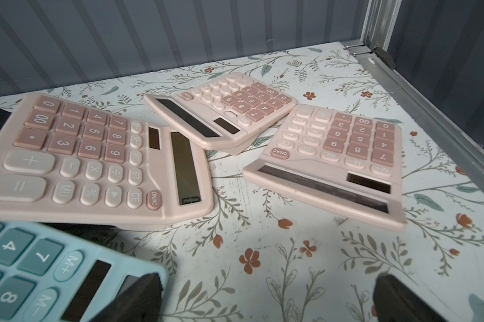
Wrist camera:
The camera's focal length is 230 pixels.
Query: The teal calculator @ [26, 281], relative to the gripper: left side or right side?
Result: left
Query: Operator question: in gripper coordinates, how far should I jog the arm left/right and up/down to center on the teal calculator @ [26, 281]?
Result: 14.6 cm left, 3.4 cm down
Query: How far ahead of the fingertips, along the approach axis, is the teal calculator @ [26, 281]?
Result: 2.6 cm
